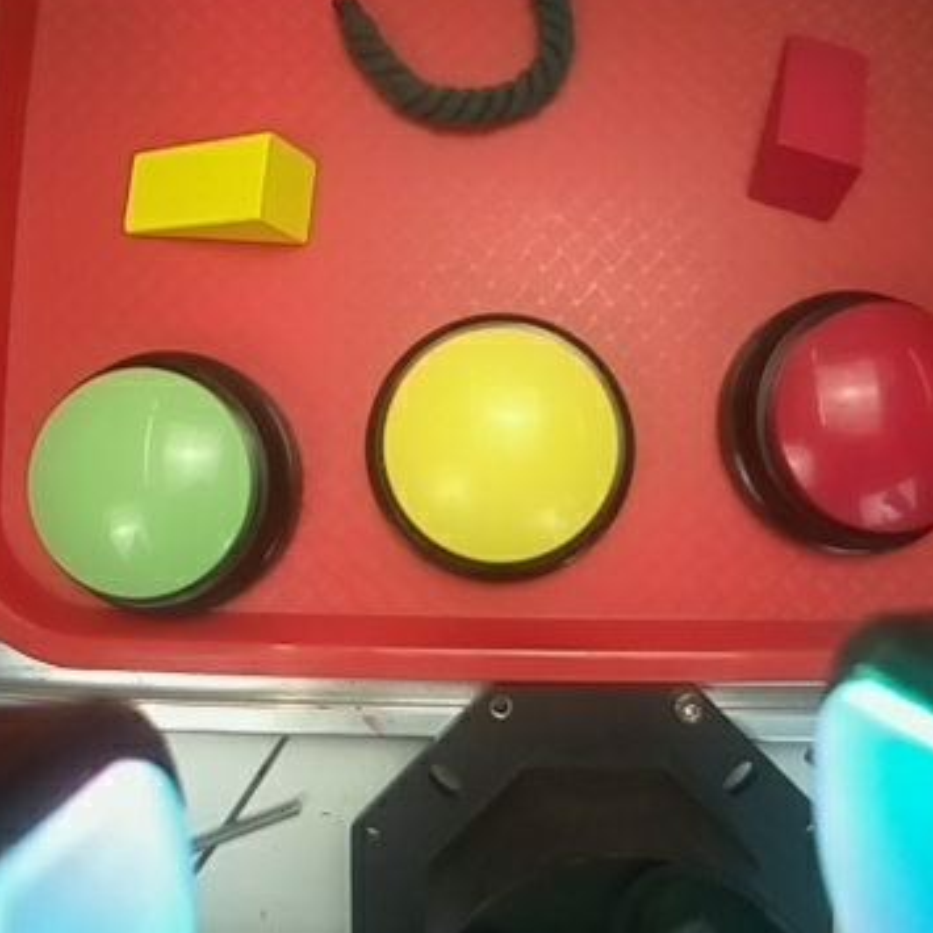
**Question:** narrower than 20 centimeters, the yellow button at [500, 445]?
**Answer:** Yes.

**Question:** The small red wedge at [808, 124] is how far from the red button at [879, 416]? No need to be exact.
**Answer:** Approx. 10 centimeters.

